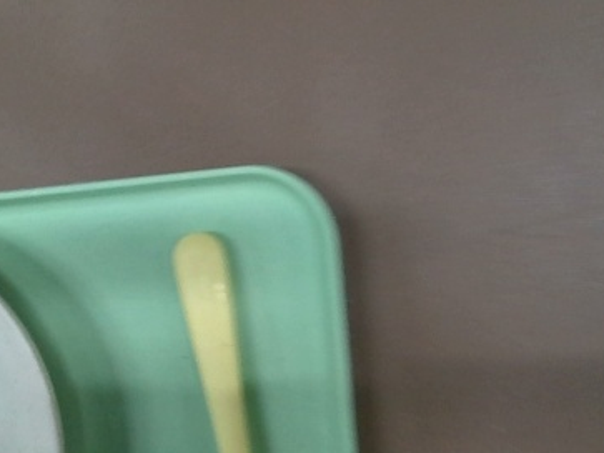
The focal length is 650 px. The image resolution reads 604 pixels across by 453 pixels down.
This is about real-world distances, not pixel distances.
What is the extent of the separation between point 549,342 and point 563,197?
0.058 m

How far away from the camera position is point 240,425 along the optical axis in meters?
0.264

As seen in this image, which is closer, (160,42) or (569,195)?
(569,195)

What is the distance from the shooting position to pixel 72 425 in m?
0.276

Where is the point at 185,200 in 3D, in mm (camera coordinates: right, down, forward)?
(-49, -11, 271)

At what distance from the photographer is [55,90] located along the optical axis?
0.928ft

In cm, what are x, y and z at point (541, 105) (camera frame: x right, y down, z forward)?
(9.5, -4.8, 25.5)

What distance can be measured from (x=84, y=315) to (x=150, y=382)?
40mm

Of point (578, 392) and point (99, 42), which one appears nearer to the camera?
point (578, 392)

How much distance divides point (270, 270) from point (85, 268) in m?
0.080

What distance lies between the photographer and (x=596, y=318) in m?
0.251

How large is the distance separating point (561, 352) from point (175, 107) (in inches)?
7.39

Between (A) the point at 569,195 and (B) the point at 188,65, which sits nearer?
(A) the point at 569,195

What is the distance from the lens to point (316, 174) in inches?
10.51

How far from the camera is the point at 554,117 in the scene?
254 millimetres

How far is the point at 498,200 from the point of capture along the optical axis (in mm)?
257

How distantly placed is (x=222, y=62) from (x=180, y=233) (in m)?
0.074

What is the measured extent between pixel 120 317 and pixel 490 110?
175mm

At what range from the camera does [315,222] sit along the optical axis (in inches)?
10.25

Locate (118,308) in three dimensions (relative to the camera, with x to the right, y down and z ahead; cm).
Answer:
(-7.8, 3.5, 27.4)

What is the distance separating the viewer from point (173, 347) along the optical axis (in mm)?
270
